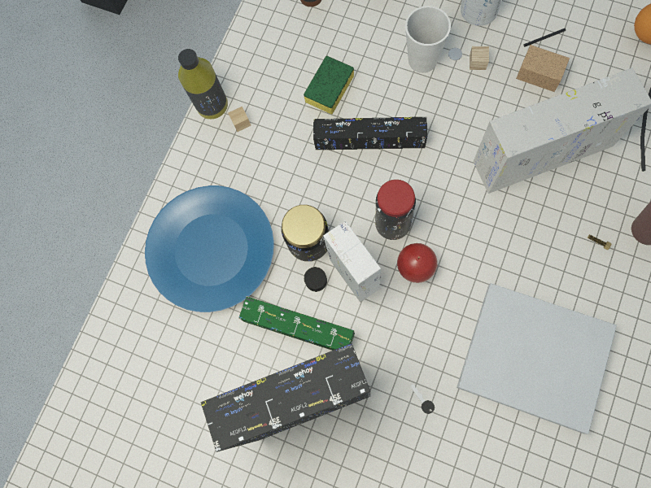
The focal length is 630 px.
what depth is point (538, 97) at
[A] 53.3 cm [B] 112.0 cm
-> [B]
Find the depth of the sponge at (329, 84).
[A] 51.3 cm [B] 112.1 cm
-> [B]
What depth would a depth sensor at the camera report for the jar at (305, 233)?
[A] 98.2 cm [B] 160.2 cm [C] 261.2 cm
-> [A]
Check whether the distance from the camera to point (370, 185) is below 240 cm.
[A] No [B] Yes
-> [B]
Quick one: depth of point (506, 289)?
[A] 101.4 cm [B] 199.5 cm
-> [A]
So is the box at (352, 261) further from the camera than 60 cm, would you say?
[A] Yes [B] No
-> [A]
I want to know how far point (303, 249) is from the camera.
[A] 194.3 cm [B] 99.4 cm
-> [B]
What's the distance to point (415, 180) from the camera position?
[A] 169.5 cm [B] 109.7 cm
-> [B]
